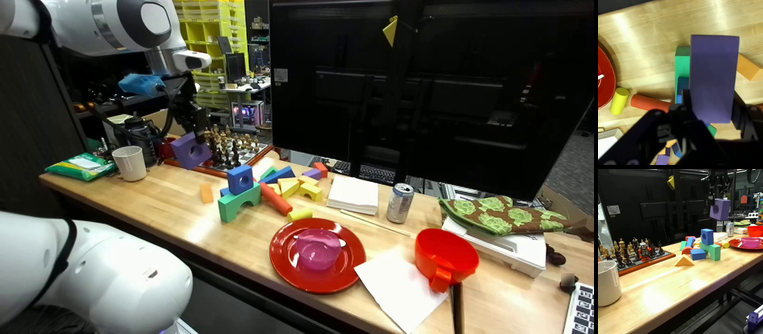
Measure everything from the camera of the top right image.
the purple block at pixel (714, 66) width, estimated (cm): 3.7
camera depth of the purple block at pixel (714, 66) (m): 0.136
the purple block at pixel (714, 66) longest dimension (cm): 7.4
